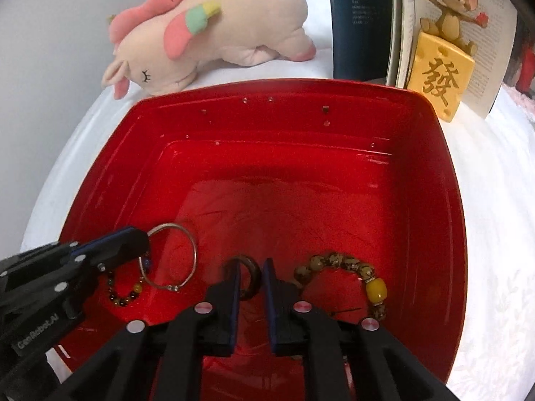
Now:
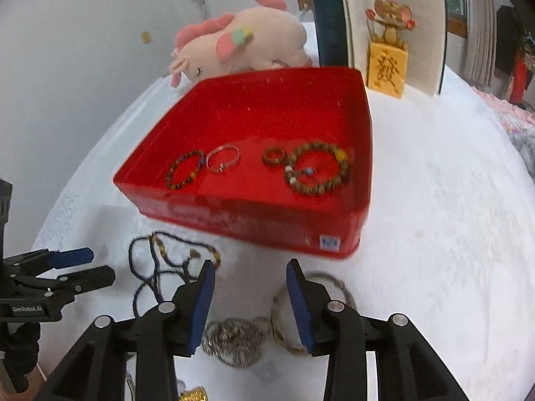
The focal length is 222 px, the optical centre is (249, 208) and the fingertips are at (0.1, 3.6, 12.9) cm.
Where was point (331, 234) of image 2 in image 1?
out of view
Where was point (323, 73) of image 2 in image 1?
[349, 93]
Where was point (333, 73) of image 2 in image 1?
[370, 94]
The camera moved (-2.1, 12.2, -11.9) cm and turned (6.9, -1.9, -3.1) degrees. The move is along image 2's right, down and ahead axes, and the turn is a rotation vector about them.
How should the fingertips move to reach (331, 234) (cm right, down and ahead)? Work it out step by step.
In image 1: out of view, so can't triangulate
Depth ≈ 13.8 cm
Right of the camera ≈ 5.4 cm
Down from the camera ≈ 1.7 cm
Offset = (right, down, depth) - fingertips = (5.4, 1.7, 13.8) - (0.1, 3.6, 12.9) = (5.3, -1.9, 0.9) cm
Between the fingers? no
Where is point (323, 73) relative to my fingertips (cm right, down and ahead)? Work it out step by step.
In image 1: (349, 93)
Lens distortion: too large to triangulate
Depth ≈ 24.4 cm
Right of the camera ≈ 9.7 cm
Down from the camera ≈ -18.0 cm
Offset = (right, down, depth) - fingertips = (9.7, -18.0, 24.4) - (0.1, 3.6, 12.9) = (9.6, -21.6, 11.5) cm
Between the fingers? no
